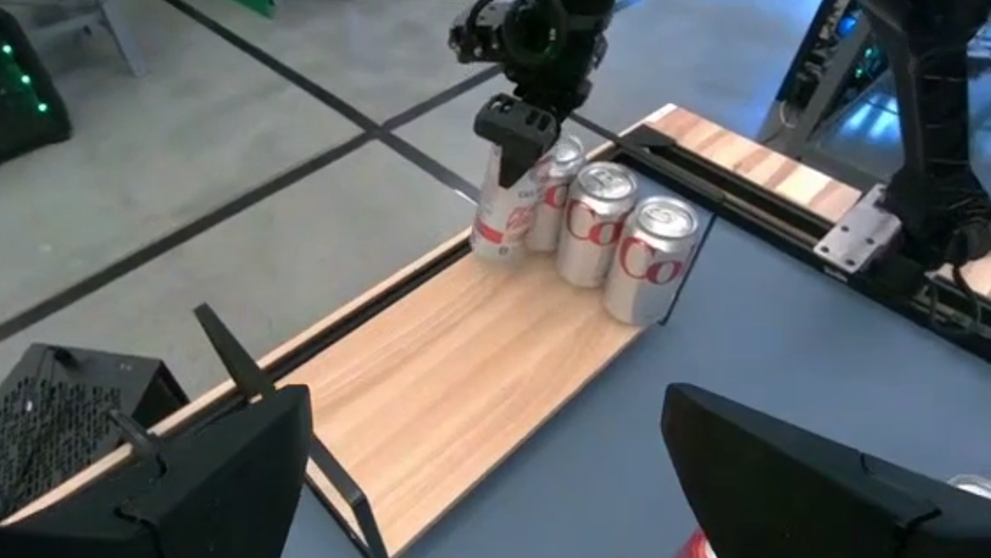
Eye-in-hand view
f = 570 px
> Going 0.2 meters along the direction the fingers point: short of the white can at pixel <506, 206> still? True or false?
True.
> My fingers vs the white can at pixel <506, 206>: how far apart, left to right? Tell me briefly.
0.055 meters right or so.
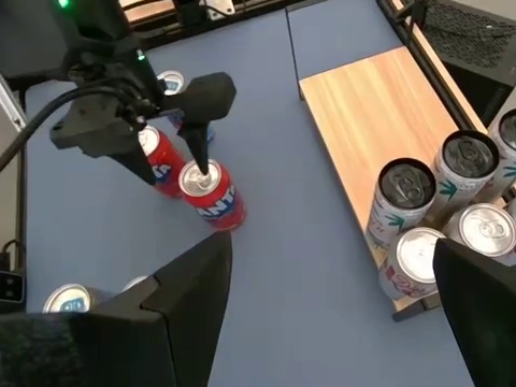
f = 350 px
> Going 0.2 meters along the direction the fingers point: short of the red soda can at pixel <210, 192> still? True or false?
True.
> My fingers vs the slim can at pixel <405, 186>: how far apart, left to right? Tell me briefly.
0.085 meters right or so.
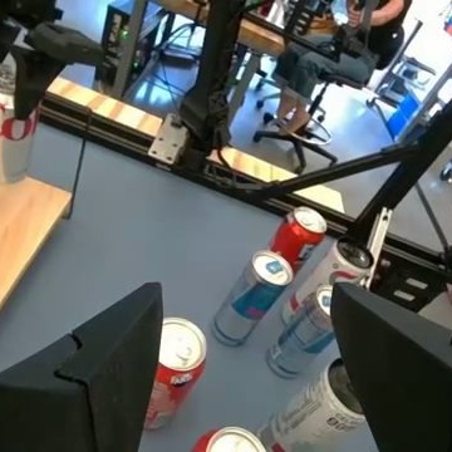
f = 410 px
> Going 0.2 meters along the direction the fingers point: short of the blue-tabbed can at pixel <304, 339> still? True or false?
True.
> My fingers vs the blue-tabbed can at pixel <304, 339>: how far apart, left to right? Tell me briefly.
0.105 meters right or so.
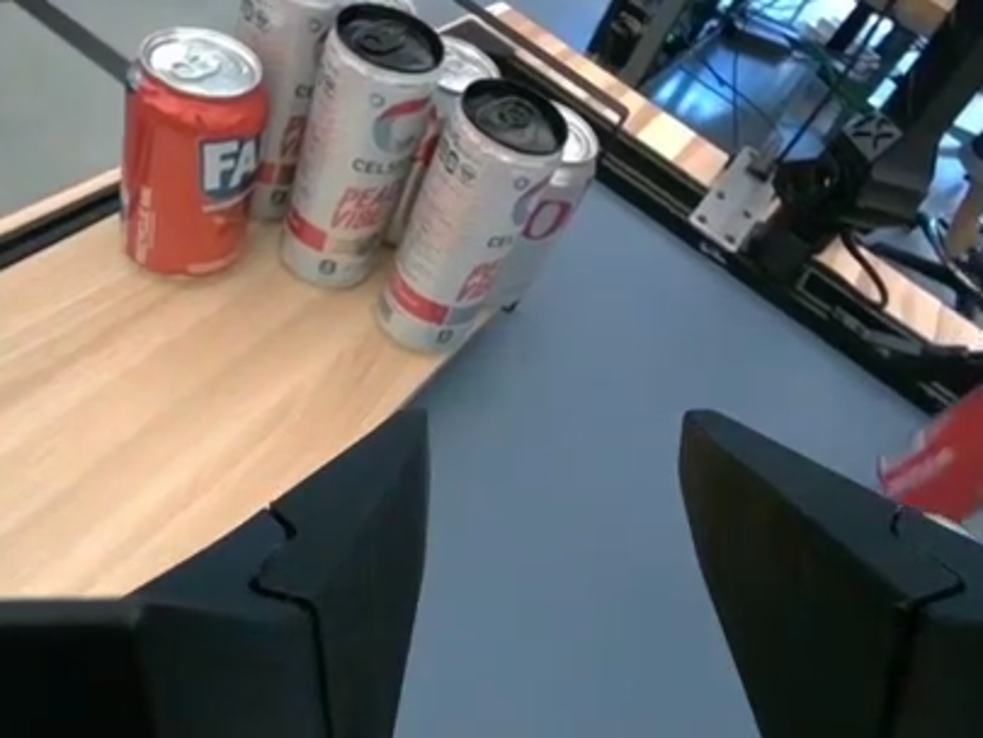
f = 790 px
> Going 0.1 meters along the direction the fingers point: short of the slim can at pixel <374, 83> still? True or false?
True.
> My fingers vs the slim can at pixel <374, 83>: how far apart, left to right? Tell me briefly.
0.063 meters left or so.
